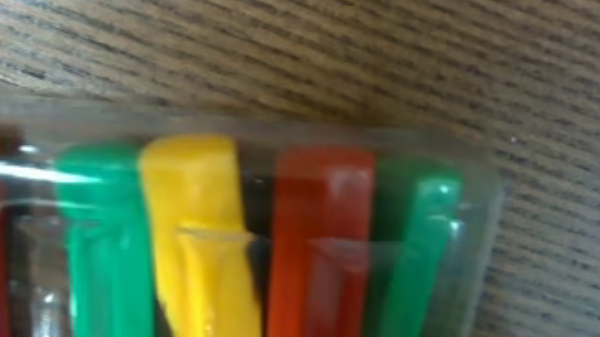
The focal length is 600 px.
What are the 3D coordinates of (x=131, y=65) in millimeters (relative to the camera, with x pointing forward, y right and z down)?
(79, -23, -14)

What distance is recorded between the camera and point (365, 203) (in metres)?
0.070

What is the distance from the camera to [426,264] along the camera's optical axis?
0.074 meters

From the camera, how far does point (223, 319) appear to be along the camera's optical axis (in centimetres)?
7.1

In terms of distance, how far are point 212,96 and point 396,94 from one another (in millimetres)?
25

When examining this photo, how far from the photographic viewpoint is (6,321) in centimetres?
7.0

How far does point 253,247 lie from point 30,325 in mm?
31

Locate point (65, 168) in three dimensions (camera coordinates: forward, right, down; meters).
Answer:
(0.065, -0.026, 0.000)

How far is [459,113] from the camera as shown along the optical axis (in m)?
0.087

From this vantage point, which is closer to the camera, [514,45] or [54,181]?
[54,181]

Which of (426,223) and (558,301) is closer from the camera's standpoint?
(426,223)

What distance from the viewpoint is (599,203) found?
9.3 cm

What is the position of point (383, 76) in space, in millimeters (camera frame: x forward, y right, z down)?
(84, 11, -12)

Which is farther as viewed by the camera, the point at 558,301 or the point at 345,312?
the point at 558,301

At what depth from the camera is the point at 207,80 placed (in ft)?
0.266

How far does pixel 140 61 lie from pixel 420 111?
0.127ft

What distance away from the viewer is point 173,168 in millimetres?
65

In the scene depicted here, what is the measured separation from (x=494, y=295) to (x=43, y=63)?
74 mm

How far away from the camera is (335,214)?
0.227 ft

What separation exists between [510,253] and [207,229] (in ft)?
0.162

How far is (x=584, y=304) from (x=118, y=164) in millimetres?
75
